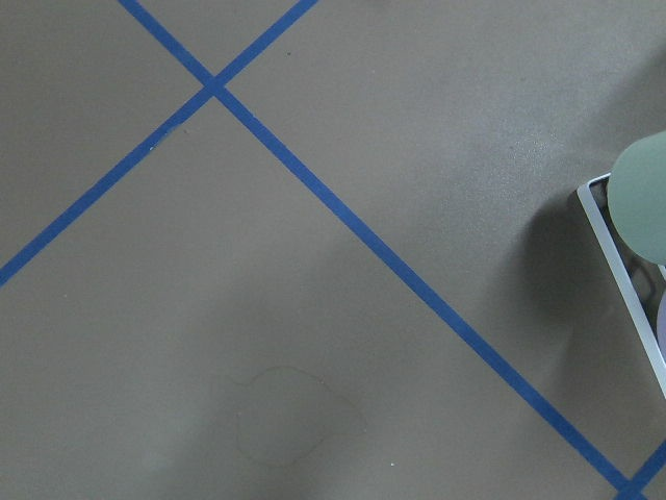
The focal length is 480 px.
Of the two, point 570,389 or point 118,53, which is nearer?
point 570,389

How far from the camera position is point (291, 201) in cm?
33.6

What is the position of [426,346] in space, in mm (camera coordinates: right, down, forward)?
(62, 66, 323)

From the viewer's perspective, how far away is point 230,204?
33.6 cm

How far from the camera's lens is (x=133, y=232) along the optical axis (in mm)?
333

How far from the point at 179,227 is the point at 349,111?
0.145 m

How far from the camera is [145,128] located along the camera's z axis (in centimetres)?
34.3

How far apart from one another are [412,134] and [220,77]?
0.145m

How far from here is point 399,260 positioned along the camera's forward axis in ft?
1.084

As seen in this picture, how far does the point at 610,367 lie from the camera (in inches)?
12.61

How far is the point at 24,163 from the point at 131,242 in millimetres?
98

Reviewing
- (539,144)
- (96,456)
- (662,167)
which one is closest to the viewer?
(662,167)

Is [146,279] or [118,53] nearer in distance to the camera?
[146,279]

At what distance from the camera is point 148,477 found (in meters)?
0.312

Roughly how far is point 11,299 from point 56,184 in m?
0.084

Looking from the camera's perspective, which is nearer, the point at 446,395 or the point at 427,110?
the point at 446,395

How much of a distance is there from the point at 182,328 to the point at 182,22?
223 mm

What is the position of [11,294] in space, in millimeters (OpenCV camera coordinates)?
(-220, 31, 328)

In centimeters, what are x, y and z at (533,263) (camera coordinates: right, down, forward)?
(13.7, 1.0, 33.0)

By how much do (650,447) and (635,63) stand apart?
269 millimetres

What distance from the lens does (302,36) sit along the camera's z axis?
0.352m

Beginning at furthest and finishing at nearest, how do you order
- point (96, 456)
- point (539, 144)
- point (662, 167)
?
point (539, 144)
point (96, 456)
point (662, 167)

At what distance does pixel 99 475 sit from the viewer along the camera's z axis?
0.312 metres
